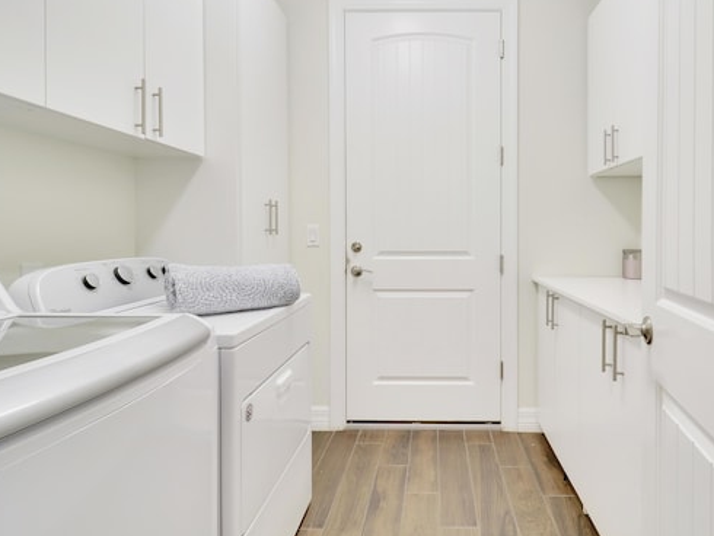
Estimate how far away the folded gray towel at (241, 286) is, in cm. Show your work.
Endpoints: (164, 290), (301, 290)
Real span ≈ 37.1 cm
Span in pixels = 301 − 164 = 137 px
Focal length ≈ 470 px
Depth = focal length × real span ÷ span in pixels = 470 × 37.1 ÷ 137 = 127.3 cm
